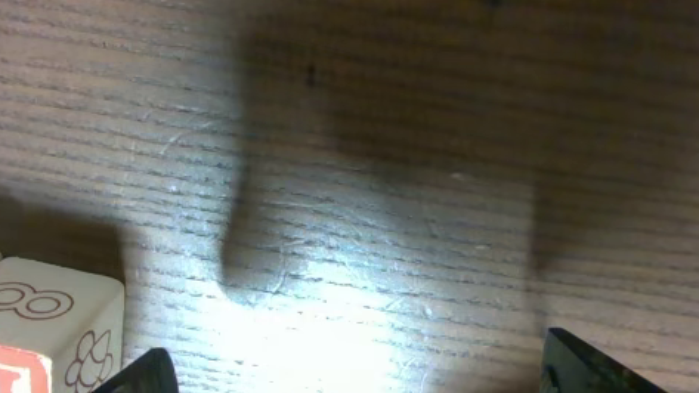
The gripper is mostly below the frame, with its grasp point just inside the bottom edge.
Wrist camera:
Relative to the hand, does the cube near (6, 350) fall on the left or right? left
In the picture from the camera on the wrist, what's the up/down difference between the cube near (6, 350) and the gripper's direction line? up: 1.0 centimetres
